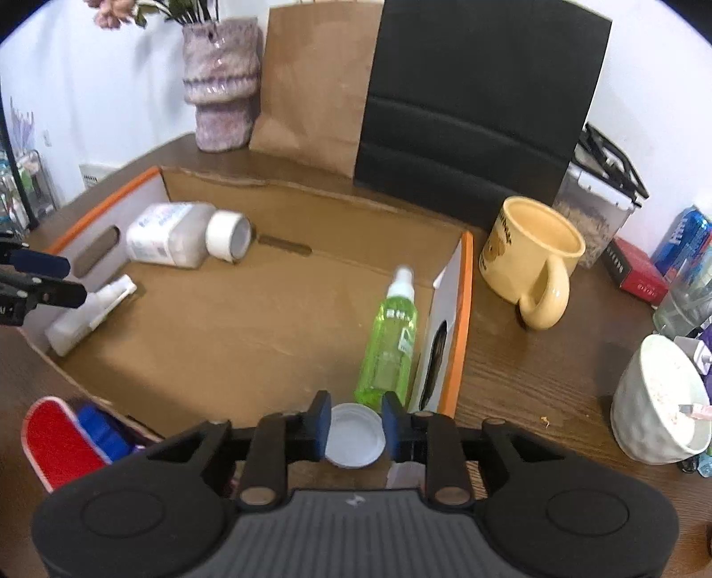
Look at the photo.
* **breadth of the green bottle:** 32mm
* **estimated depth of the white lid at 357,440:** 187mm
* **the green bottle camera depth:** 219mm
